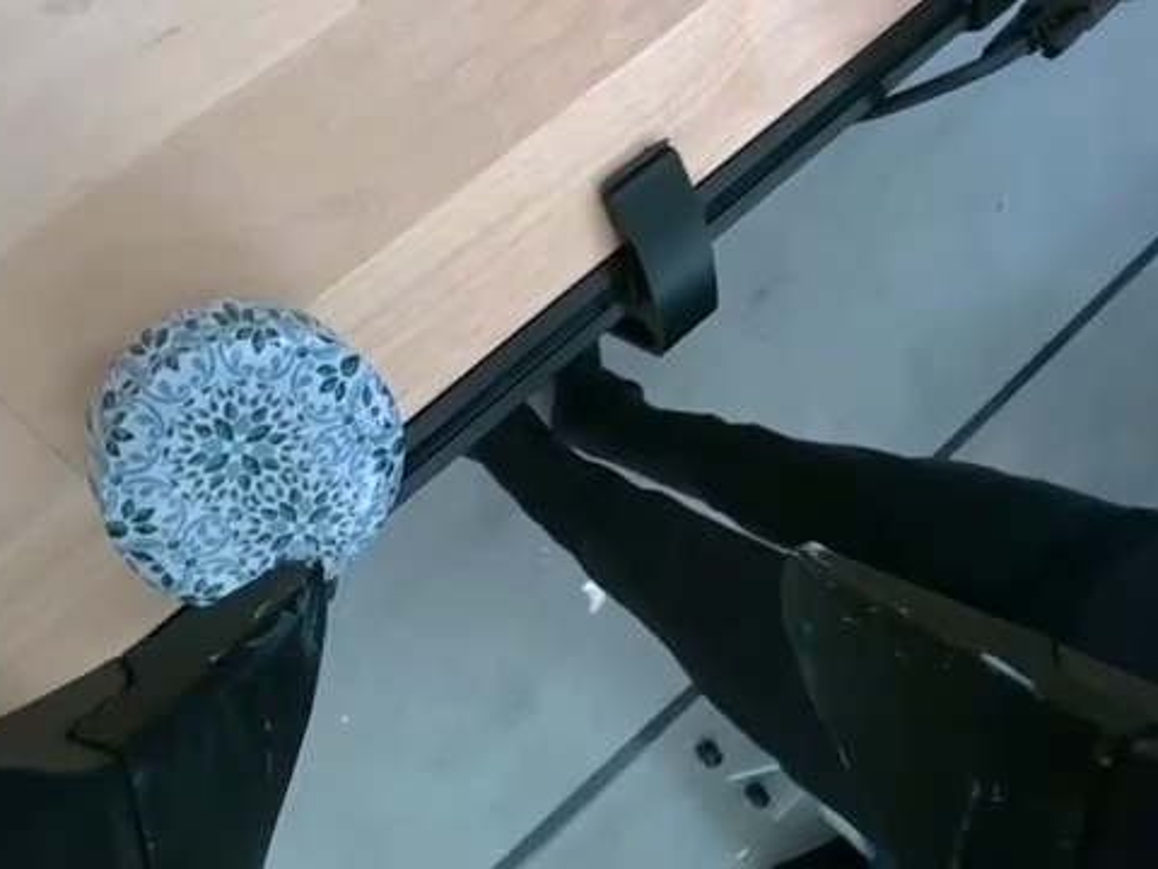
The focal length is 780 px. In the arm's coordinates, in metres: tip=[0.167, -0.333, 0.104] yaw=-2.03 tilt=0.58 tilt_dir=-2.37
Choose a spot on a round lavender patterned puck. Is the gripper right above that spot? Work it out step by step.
Round lavender patterned puck: pixel (247, 438)
Where the gripper would land: (360, 400)
Gap right in the image ~ -0.023 m
Gap up in the image ~ -0.003 m
Image right, in the arm's axes = (cos(yaw), sin(yaw)) = (cos(-2.03), sin(-2.03)) = (-0.443, -0.896)
Image up, in the arm's axes = (-sin(yaw), cos(yaw)) = (0.896, -0.443)
Move = gap right * image right + gap up * image up = -0.023 * (-0.443, -0.896) + (-0.003) * (0.896, -0.443) = (0.008, 0.022) m
New position = tip + move = (0.167, -0.333) + (0.008, 0.022) = (0.175, -0.311) m
Length of the move = sqrt(0.008**2 + 0.022**2) = 0.023 m
Lined up (within 0.02 m)? 0.023 >= 0.02, so no
